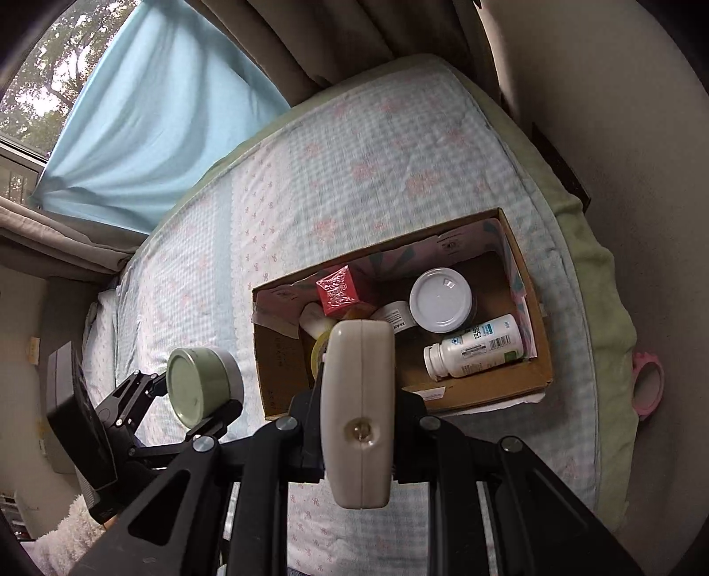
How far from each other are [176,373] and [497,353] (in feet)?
0.991

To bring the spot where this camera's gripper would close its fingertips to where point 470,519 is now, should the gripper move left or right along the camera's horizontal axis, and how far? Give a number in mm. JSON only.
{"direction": "right", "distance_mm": 23}

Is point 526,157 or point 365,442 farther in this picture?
point 526,157

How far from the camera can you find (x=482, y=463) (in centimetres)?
6.1

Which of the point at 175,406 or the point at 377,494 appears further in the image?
the point at 175,406

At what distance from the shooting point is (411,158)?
0.385 metres

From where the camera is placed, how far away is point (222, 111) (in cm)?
69.2

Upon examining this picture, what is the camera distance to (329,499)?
339 millimetres

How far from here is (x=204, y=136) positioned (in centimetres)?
75.9

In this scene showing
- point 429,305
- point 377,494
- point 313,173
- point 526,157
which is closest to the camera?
point 377,494

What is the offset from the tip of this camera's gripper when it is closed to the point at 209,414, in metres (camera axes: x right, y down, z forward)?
(-0.113, 0.049, 0.046)

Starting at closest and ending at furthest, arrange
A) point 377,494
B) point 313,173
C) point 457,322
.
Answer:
point 377,494 → point 457,322 → point 313,173

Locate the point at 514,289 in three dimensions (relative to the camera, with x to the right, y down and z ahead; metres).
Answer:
(0.171, -0.015, 0.257)

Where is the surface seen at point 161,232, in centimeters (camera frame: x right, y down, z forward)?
(-67.5, -24.6, 75.0)

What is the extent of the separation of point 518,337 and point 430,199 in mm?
227

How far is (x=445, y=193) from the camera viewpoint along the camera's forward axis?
349 mm

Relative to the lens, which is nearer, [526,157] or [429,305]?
[429,305]

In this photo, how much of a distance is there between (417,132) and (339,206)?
190mm

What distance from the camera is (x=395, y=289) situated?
0.354m

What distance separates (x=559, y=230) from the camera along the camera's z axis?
0.869 ft

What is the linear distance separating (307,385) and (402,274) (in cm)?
20.7

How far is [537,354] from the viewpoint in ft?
0.648

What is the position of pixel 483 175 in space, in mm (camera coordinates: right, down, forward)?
(183, -183, 327)

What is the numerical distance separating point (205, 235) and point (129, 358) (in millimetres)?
657

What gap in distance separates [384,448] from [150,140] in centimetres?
118.7

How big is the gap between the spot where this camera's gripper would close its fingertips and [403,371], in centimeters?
21.9

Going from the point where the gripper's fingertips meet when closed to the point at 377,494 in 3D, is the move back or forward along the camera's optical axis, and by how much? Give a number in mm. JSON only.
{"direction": "back", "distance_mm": 69}
